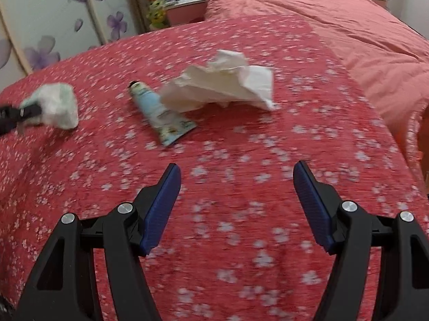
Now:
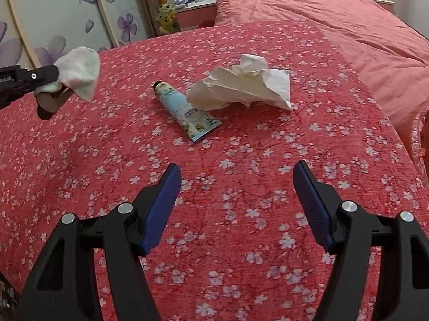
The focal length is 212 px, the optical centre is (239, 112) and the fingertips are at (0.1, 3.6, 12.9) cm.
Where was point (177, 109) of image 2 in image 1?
[150, 111]
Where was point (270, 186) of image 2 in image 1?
[246, 197]
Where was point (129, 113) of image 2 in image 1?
[105, 115]
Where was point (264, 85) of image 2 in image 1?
[239, 83]
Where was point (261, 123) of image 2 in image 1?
[240, 125]
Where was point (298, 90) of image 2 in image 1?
[282, 88]
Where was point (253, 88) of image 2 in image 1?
[230, 86]
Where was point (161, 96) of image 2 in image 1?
[135, 97]
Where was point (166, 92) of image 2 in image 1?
[141, 92]
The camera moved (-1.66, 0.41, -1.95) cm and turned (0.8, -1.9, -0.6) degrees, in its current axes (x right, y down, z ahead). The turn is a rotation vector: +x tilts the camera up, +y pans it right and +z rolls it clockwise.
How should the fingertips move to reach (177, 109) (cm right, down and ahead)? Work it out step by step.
Same point in image 1: (150, 111)
Lens distortion: too large to triangulate
Depth ≈ 23.3 cm
Right of the camera ≈ -7.0 cm
Down from the camera ≈ -0.4 cm
From the fingertips = (right, down, depth) - fingertips = (-7.0, -0.4, 23.3) - (0.1, 3.6, 12.9) = (-7.1, -4.0, 10.4) cm
Would closing now pinch that exact spot? no
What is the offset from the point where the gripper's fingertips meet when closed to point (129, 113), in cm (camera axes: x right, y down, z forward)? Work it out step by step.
Same point in image 1: (105, 115)
Lens distortion: too large to triangulate
Depth ≈ 26.2 cm
Right of the camera ≈ -14.9 cm
Down from the camera ≈ 0.1 cm
From the fingertips = (right, down, depth) - fingertips = (-14.9, 0.1, 26.2) - (0.1, 3.6, 12.9) = (-15.0, -3.5, 13.3) cm
Would closing now pinch that exact spot? no
